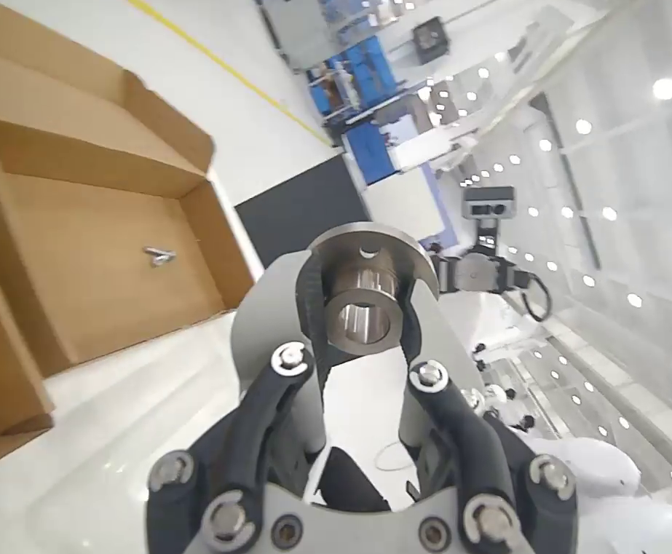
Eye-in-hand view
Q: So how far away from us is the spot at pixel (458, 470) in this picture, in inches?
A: Somewhere near 2.6in.
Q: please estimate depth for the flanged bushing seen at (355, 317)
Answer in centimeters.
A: That's 13.1cm.
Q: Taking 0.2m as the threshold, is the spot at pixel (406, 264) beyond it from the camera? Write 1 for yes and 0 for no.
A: 0
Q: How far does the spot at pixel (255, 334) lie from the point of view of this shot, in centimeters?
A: Roughly 9.9cm from the viewpoint.
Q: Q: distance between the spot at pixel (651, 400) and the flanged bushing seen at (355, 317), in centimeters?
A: It comes to 716.4cm.
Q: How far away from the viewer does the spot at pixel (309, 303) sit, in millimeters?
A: Close to 112mm.
